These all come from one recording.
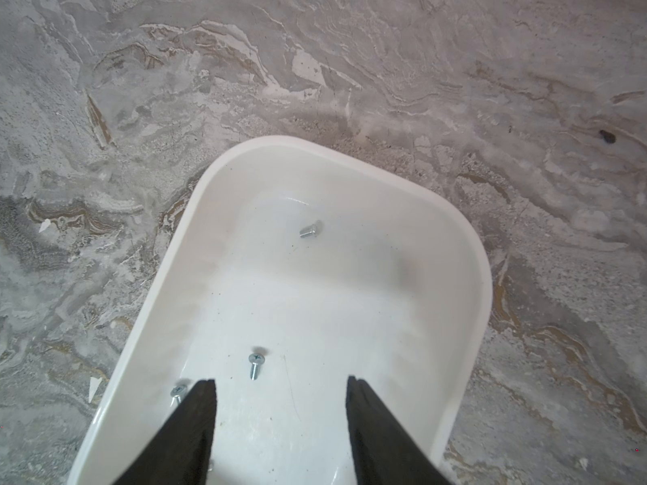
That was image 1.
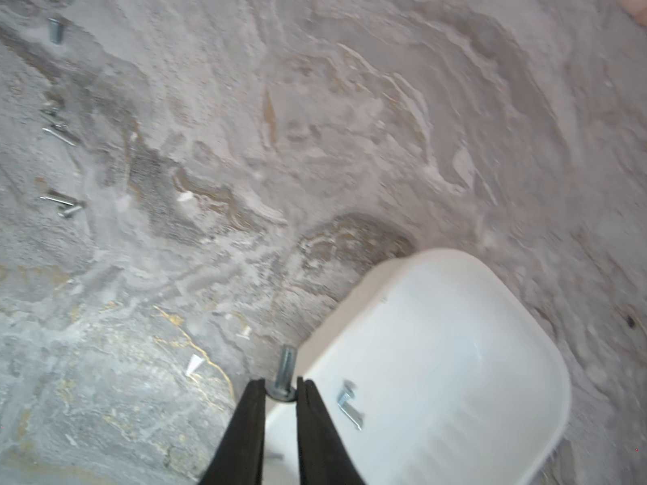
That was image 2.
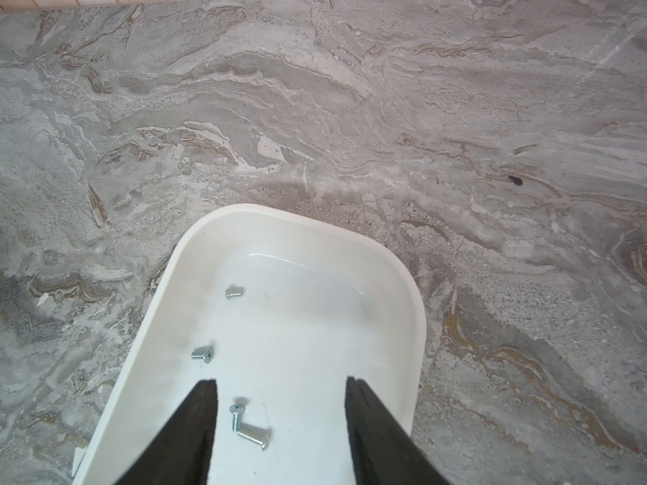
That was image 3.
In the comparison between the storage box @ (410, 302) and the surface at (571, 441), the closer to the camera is the storage box @ (410, 302).
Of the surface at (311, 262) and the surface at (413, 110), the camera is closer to the surface at (311, 262).
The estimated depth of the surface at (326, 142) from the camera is 11 inches.
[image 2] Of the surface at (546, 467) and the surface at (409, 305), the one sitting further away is the surface at (546, 467).
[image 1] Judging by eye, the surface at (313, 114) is 9 inches from the camera.
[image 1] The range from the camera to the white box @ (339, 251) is 8 inches.
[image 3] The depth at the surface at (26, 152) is 11 inches.
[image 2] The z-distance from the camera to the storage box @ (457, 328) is 11 inches.
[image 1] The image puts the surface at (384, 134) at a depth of 9 inches.
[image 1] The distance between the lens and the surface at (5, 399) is 7 inches.
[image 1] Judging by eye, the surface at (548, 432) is 8 inches from the camera.
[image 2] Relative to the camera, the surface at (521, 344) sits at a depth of 10 inches.
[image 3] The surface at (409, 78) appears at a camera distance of 12 inches.
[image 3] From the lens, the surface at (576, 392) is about 9 inches away.
